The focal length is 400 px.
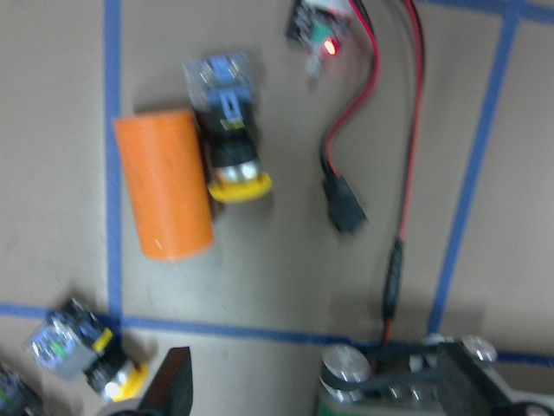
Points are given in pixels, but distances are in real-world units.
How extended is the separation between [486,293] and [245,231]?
7.46 inches

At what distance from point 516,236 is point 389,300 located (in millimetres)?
104

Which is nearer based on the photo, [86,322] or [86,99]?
[86,99]

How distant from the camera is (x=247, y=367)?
31.3cm

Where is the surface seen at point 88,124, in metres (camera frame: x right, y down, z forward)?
(-0.123, -0.053, 0.256)

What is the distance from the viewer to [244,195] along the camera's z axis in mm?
241

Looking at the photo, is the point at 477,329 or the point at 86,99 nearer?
the point at 86,99

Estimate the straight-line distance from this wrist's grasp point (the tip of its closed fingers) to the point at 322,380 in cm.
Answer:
10.0

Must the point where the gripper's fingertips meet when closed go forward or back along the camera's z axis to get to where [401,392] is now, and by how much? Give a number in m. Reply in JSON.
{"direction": "forward", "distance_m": 0.089}

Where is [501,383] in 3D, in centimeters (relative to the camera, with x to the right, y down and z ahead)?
(15.4, 12.3, 27.8)

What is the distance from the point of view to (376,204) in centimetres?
28.1

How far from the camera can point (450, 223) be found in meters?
0.29

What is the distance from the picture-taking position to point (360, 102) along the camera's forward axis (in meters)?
0.26

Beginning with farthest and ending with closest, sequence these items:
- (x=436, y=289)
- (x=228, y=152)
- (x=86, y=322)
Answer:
(x=436, y=289), (x=86, y=322), (x=228, y=152)

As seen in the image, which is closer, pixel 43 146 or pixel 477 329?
pixel 43 146

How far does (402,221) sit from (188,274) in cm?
15.8

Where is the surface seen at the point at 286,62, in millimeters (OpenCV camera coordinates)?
(4, -91, 252)

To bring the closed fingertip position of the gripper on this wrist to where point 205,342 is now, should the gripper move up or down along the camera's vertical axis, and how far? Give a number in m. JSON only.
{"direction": "down", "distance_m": 0.045}

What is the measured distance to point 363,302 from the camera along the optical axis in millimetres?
302

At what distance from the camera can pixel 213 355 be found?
309mm

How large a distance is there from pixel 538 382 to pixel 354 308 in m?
0.17

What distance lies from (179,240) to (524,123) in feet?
0.79

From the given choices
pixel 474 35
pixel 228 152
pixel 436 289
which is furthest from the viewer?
pixel 436 289

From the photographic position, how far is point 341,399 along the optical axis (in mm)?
238

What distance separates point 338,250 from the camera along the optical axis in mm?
289

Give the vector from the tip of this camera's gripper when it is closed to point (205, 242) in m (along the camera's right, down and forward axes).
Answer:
(-0.059, -0.037, 0.088)

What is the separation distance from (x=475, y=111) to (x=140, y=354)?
0.30 meters
